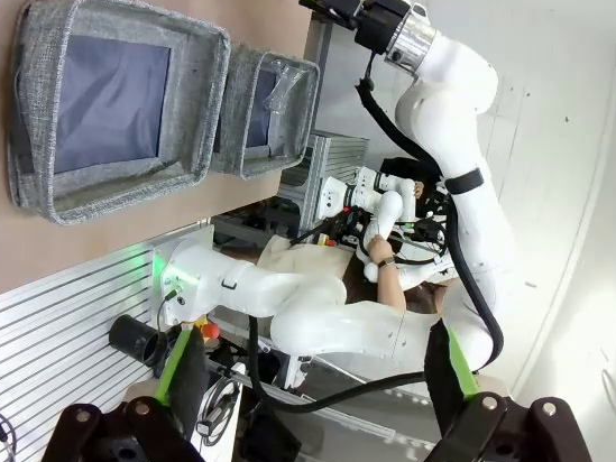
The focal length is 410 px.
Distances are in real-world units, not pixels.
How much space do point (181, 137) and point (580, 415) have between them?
291.7cm

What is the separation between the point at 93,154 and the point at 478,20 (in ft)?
10.730

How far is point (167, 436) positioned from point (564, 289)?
367.9cm

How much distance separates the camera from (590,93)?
2558mm

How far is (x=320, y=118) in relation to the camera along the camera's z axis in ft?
11.416

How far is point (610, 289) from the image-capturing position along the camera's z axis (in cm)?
222.2

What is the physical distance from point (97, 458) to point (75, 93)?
0.416 metres

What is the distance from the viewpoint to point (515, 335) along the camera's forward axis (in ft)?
10.705

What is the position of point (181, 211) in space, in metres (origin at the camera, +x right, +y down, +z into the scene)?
(-0.212, -0.033, 0.660)

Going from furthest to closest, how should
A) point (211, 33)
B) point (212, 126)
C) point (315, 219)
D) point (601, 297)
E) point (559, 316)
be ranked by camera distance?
point (559, 316), point (601, 297), point (315, 219), point (212, 126), point (211, 33)

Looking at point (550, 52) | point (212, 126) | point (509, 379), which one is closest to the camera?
point (212, 126)

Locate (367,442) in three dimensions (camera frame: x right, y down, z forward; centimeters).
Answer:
(54.2, 187.8, 326.4)

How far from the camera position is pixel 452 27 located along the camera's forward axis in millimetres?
2875

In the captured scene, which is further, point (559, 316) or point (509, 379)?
point (509, 379)

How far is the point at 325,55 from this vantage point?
3313mm

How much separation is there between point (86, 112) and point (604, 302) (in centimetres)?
304.6

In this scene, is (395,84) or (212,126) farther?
(395,84)

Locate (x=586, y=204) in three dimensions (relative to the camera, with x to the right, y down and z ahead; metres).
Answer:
(2.261, -0.211, 2.759)

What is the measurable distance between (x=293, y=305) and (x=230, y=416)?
2.387 ft

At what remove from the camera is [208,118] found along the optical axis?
0.548 metres

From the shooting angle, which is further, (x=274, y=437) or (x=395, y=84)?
(x=395, y=84)

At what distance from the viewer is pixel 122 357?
0.817 m

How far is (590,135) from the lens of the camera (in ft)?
8.644
